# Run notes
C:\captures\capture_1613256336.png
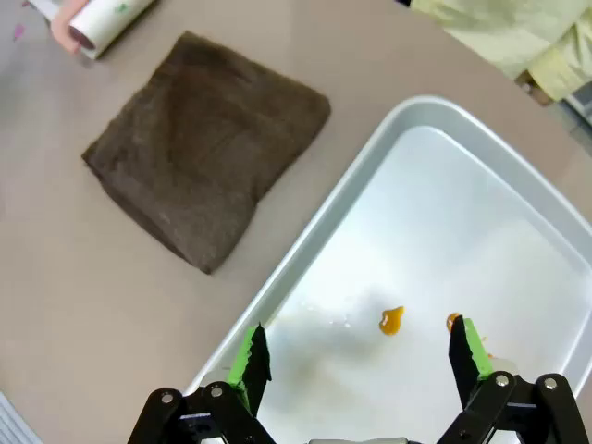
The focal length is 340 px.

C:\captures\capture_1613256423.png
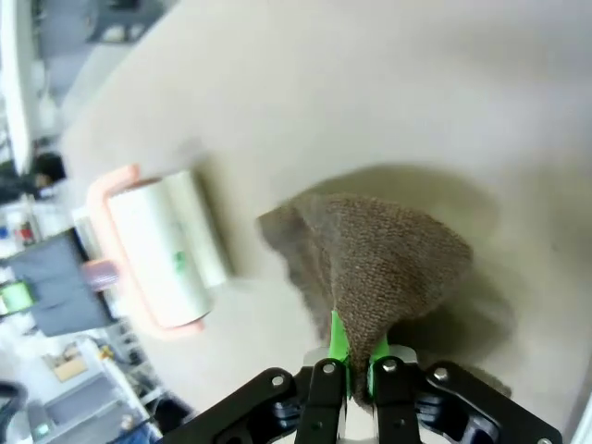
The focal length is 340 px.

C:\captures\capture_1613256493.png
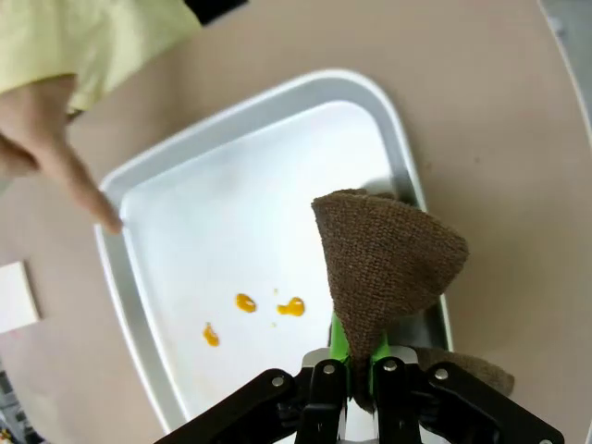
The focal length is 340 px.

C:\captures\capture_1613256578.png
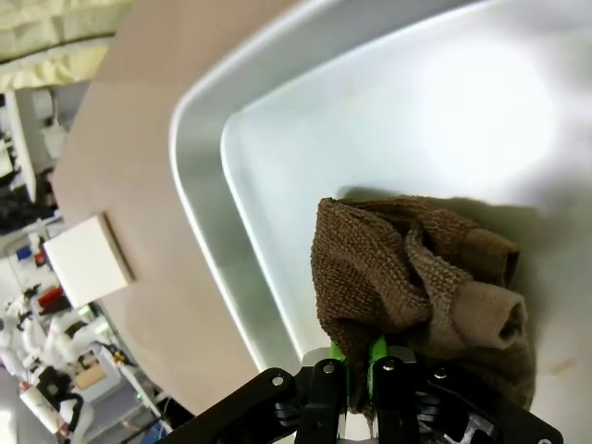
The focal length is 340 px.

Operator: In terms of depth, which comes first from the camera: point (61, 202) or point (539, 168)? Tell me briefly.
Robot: Of point (539, 168) and point (61, 202), the one nearer the lens is point (539, 168).
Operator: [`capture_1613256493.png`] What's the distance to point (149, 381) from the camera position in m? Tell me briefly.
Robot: The z-distance from the camera to point (149, 381) is 0.308 m.
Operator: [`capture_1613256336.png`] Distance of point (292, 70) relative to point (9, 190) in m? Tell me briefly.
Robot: The vector from point (9, 190) to point (292, 70) has a length of 0.316 m.
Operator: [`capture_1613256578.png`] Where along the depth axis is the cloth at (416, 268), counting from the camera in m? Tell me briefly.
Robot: The estimated depth of the cloth at (416, 268) from the camera is 0.104 m.
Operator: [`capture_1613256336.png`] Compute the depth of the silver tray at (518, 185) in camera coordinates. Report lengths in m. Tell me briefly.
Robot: The z-distance from the camera to the silver tray at (518, 185) is 0.248 m.
